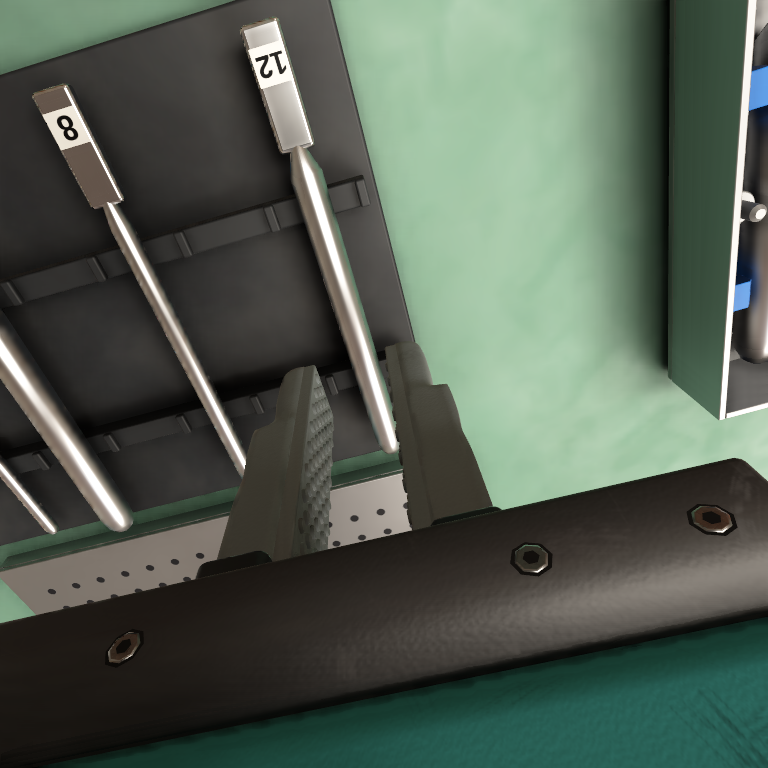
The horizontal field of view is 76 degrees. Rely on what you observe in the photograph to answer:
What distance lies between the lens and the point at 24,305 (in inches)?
8.26

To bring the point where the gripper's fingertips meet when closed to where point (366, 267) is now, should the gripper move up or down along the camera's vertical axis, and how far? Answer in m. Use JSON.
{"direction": "up", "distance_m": 0.050}

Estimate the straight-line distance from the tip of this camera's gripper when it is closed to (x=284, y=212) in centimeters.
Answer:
8.1

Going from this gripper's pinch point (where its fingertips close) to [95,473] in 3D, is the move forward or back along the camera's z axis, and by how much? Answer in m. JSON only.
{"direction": "forward", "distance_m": 0.077}

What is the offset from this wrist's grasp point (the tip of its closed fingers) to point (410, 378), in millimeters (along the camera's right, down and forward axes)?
(15, -1, -26)

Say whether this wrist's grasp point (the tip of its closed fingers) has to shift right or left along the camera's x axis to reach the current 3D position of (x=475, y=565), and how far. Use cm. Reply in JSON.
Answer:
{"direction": "right", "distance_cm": 1.9}

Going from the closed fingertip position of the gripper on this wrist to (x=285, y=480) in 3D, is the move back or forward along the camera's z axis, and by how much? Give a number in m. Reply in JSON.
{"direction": "back", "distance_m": 0.050}

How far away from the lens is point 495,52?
181 mm

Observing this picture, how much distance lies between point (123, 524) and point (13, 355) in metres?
0.095

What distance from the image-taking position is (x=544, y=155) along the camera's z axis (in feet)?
0.653

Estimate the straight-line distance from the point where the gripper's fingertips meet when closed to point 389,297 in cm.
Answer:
7.8

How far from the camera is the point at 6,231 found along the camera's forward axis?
195 millimetres

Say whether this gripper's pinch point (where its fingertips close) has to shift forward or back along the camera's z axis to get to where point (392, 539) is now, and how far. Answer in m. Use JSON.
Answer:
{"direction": "back", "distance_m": 0.088}

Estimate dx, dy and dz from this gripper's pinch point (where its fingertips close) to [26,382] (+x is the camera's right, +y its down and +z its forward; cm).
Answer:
(-13.9, 0.0, 5.1)

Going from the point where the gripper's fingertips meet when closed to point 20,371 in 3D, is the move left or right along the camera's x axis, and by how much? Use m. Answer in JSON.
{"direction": "left", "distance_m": 0.140}

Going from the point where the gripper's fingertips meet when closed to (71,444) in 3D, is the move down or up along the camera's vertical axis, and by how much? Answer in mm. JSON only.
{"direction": "down", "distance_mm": 27}

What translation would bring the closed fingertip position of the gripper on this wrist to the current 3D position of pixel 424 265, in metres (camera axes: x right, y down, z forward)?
(0.026, -0.052, 0.065)

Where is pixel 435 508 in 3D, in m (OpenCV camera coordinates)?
(0.009, 0.021, 0.085)
